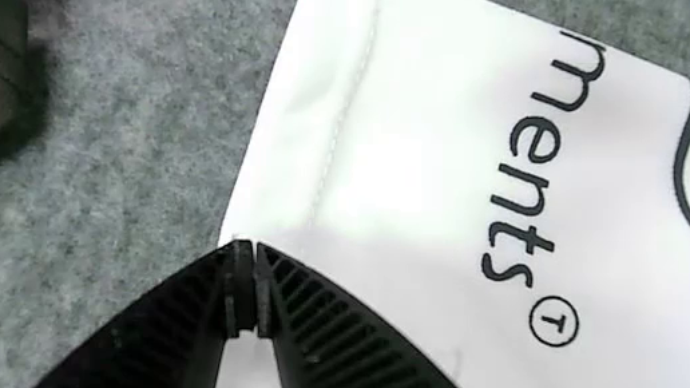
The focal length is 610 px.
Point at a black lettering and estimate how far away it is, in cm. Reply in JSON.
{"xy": [540, 125], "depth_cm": 14.8}
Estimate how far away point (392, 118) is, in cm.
14.6
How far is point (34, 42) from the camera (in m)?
0.15
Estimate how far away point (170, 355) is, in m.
0.10
